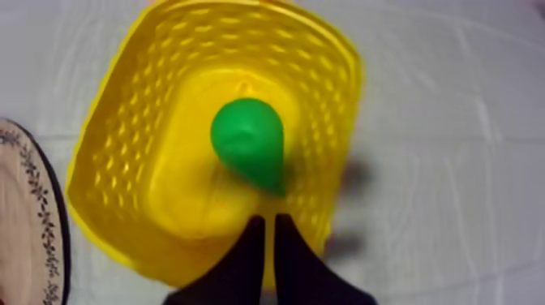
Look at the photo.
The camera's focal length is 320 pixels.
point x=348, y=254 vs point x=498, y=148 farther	point x=498, y=148
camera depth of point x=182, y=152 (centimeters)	29.5
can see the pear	Yes.
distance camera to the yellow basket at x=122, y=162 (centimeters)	24.2
